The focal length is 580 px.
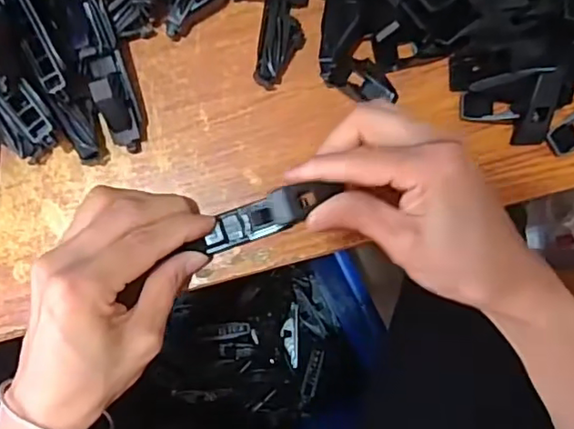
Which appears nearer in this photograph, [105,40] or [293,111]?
[105,40]

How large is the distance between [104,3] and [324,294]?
0.532 metres

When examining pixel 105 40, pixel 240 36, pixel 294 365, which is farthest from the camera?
pixel 294 365

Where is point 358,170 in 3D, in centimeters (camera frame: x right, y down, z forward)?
(3.4, -2.1, 28.9)

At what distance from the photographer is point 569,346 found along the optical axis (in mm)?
282

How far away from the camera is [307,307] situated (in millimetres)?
766

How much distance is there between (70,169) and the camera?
12.21 inches

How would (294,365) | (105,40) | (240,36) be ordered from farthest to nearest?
(294,365) > (240,36) > (105,40)

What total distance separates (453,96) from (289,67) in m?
0.092

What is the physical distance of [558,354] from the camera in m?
0.285

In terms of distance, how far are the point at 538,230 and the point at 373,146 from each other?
2.262 feet

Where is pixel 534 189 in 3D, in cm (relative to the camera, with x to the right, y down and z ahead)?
(13.6, -1.3, 33.3)

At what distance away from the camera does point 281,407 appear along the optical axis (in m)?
0.750

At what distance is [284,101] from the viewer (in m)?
0.328

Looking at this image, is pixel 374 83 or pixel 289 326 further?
pixel 289 326

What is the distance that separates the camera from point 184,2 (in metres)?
0.307

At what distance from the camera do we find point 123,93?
0.300m

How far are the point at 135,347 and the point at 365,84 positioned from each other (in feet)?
0.611

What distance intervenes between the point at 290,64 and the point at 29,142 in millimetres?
144

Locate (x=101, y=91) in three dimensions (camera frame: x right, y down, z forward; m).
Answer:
(-0.092, -0.060, 0.291)

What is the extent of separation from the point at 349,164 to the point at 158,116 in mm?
107

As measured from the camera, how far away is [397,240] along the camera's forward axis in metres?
0.277

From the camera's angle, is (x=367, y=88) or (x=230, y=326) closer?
(x=367, y=88)
